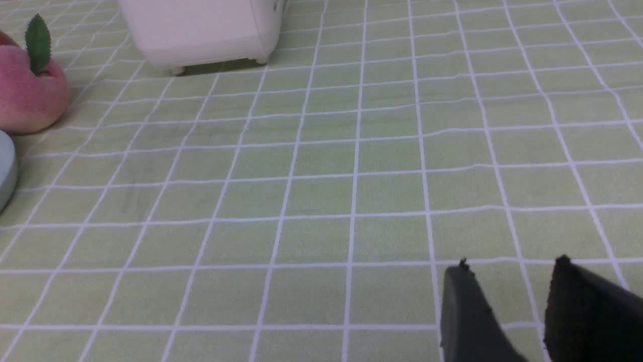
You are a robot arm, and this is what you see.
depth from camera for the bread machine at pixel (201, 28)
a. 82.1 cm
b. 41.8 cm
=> b
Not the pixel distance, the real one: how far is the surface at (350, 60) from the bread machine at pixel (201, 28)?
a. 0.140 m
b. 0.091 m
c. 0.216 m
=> a
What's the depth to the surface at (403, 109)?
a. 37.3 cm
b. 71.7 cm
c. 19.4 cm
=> a
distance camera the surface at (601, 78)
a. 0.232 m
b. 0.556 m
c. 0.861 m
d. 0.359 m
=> d
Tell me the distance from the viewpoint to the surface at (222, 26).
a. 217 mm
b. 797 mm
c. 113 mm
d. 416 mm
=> d
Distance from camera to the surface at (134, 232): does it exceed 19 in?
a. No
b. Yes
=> a
